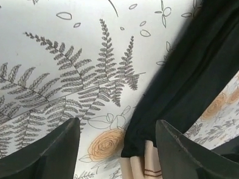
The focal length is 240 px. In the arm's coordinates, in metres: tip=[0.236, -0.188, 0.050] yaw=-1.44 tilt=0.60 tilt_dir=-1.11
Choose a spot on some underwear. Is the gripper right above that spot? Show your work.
Underwear: pixel (221, 39)
Where the gripper would land: (91, 95)
Error right in the picture ≈ 0.102 m
Error up in the picture ≈ 0.026 m
Picture right, in the arm's axes = (cos(yaw), sin(yaw)) = (cos(-1.44), sin(-1.44)) = (0.130, -0.991)
Picture up, in the arm's axes = (-sin(yaw), cos(yaw)) = (0.991, 0.130)
Move = error right × picture right + error up × picture up = 0.102 × (0.130, -0.991) + 0.026 × (0.991, 0.130) = (0.039, -0.098) m
Target = tip + move = (0.236, -0.188) + (0.039, -0.098) = (0.275, -0.286) m
Distance to move = √(0.039² + (-0.098)²) = 0.105 m
Lined up (within 0.02 m)? 0.105 ≥ 0.02, so no
